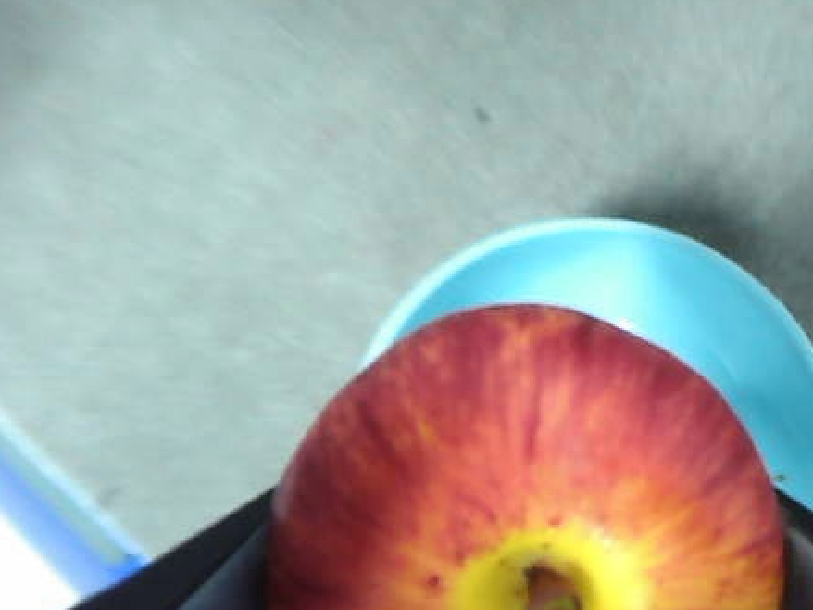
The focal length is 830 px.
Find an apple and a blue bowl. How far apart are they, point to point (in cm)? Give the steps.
Apple: at (525, 531), depth ≈ 9.4 cm
Blue bowl: at (639, 277), depth ≈ 21.7 cm
Offset in the image plane ≈ 4.8 cm
Depth offset = 21.7 − 9.4 = 12.3 cm
Distance = √(offset in the image plane² + depth offset²) = √(4.8² + 12.3²) = 13.2 cm
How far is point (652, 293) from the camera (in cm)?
22.2
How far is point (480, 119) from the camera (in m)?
0.256
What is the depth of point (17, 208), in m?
0.281
